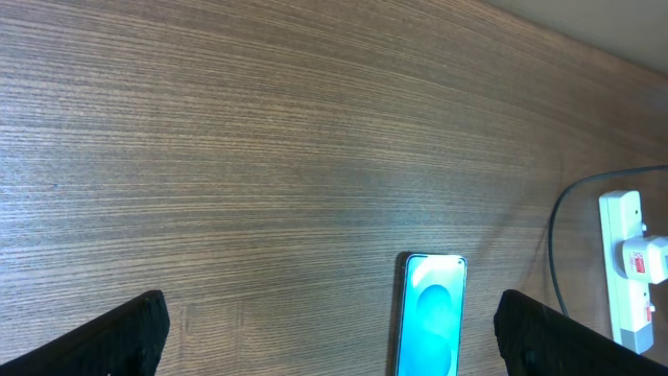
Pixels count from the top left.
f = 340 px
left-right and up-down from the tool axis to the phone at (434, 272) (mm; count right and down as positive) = (91, 130)
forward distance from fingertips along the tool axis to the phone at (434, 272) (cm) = 17.1
